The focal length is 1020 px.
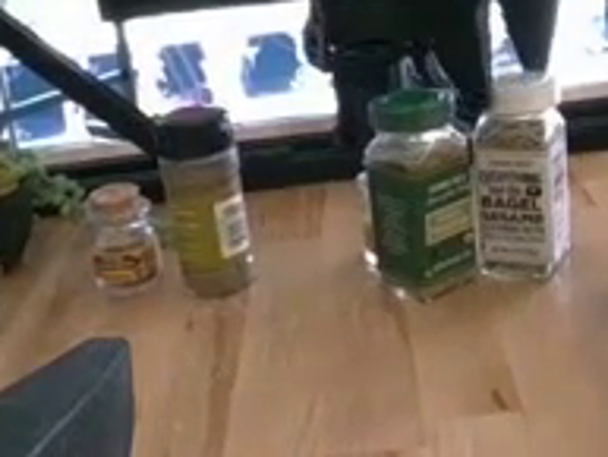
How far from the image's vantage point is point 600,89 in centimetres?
85.0

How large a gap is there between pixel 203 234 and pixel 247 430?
0.515ft

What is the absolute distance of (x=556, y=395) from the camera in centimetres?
45.2

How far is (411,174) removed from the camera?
52.9 centimetres

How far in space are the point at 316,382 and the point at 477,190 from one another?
0.147 m

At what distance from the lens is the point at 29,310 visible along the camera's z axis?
0.612m

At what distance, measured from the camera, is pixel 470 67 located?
53.5cm

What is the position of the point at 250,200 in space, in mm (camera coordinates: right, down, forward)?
(-39, -21, 752)

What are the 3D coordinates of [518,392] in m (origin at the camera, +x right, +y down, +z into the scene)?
(0.096, 0.073, 0.459)

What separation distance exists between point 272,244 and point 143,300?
3.85 inches

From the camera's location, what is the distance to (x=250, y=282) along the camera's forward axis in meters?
0.609

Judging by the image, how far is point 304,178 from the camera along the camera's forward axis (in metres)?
0.771

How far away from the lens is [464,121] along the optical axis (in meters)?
0.583

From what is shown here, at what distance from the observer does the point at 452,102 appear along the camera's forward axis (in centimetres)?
53.6

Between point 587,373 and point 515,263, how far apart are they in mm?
115

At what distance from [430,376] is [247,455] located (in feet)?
0.316

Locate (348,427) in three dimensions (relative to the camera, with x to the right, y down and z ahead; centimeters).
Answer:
(2.0, 8.6, 45.0)
